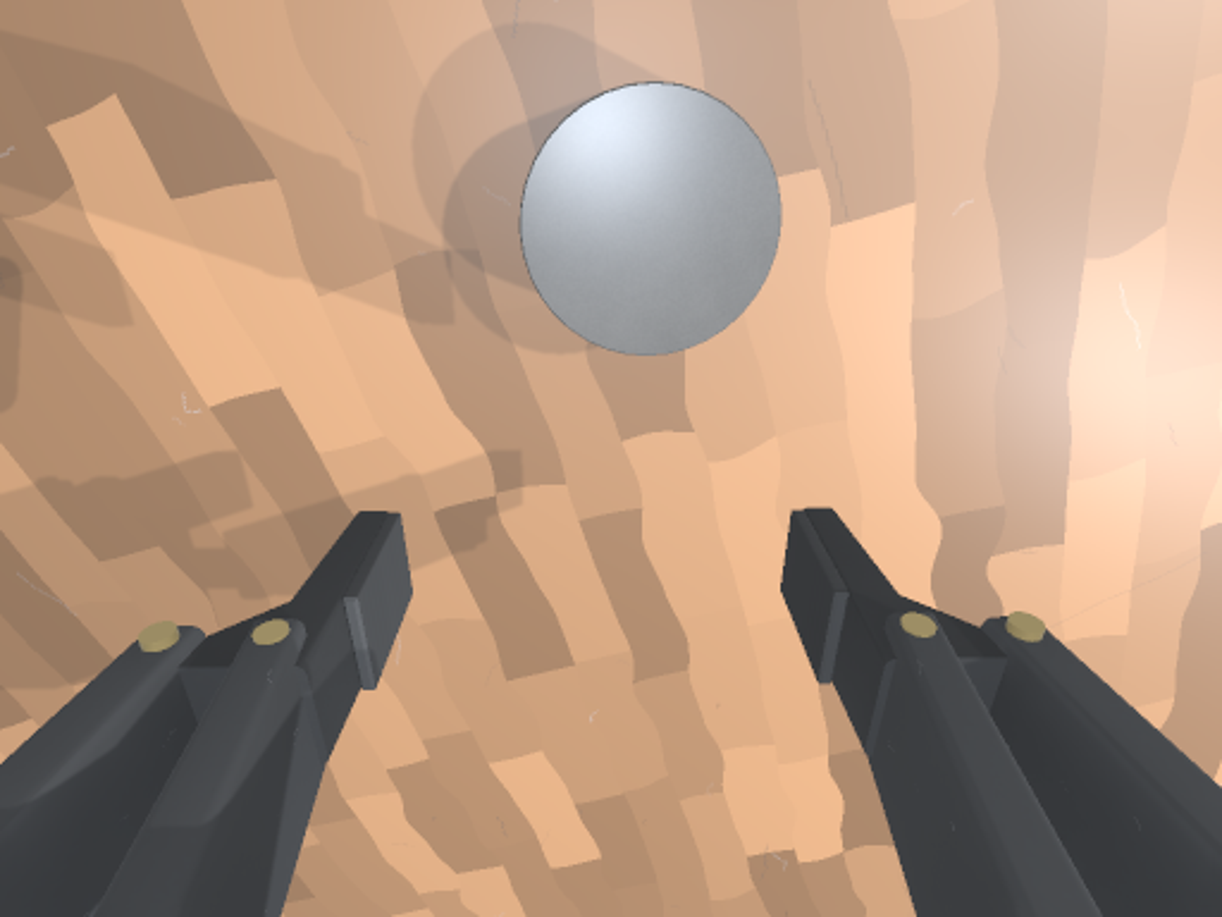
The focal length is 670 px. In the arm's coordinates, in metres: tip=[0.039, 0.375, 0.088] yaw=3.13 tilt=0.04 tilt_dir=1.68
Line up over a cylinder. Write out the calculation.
Cylinder: at (650, 218)
Spot straight below the gripper: (595, 393)
Gap right in the picture ~ 0.013 m
Gap up in the picture ~ 0.054 m
Picture right, in the arm's axes = (cos(yaw), sin(yaw)) = (cos(3.13), sin(3.13)) = (-1.000, 0.012)
Picture up, in the arm's axes = (-sin(yaw), cos(yaw)) = (-0.012, -1.000)
Move = gap right * picture right + gap up * picture up = 0.013 * (-1.000, 0.012) + 0.054 * (-0.012, -1.000) = (-0.014, -0.054) m
Target = tip + move = (0.039, 0.375) + (-0.014, -0.054) = (0.025, 0.321) m
Distance to move = sqrt((-0.014)**2 + (-0.054)**2) = 0.056 m
Lined up to begin with (within 0.02 m)? 0.056 >= 0.02, so no
